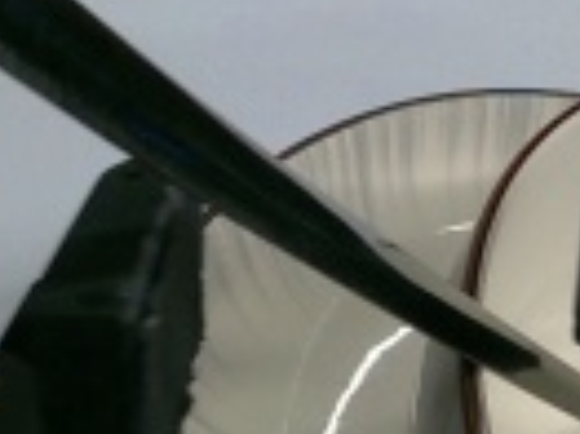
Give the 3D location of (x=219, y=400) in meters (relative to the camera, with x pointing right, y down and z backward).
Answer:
(-0.011, 0.029, -0.157)

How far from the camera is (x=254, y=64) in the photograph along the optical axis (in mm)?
235

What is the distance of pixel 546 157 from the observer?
10.8cm

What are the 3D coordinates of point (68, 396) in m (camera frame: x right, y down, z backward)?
(-0.016, 0.013, -0.071)

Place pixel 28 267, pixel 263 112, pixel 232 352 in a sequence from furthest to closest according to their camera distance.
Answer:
pixel 263 112 > pixel 28 267 > pixel 232 352

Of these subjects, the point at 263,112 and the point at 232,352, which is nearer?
the point at 232,352

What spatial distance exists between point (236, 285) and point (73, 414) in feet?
0.300

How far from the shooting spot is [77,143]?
208 mm

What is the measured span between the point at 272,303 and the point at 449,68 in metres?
0.108

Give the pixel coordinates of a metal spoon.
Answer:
(42,33)

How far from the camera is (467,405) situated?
3.63 inches

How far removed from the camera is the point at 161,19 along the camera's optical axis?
239 mm

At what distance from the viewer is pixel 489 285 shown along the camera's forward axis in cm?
9.1

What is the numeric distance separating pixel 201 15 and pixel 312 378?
0.370 ft

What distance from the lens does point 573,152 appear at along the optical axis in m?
0.124

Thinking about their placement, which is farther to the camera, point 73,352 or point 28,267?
point 28,267

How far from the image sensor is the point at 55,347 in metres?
0.071
